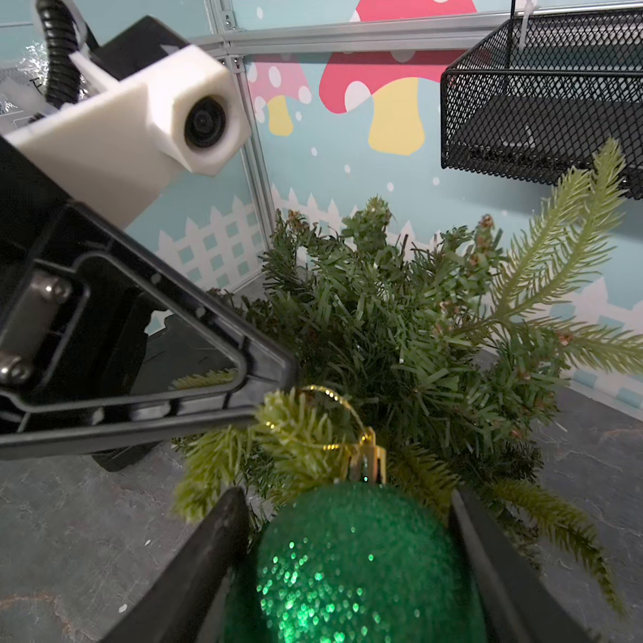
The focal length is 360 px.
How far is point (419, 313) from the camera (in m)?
0.141
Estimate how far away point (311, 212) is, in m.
0.814
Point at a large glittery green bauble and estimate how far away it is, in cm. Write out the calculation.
Pixel: (353, 570)
Edges: (245, 562), (464, 562)
Apparent size = 464 − 245 = 219 px
True size ≈ 4.6 cm
Depth = focal length × true size / apparent size = 360 × 4.6 / 219 = 7.6 cm
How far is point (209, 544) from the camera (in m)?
0.073
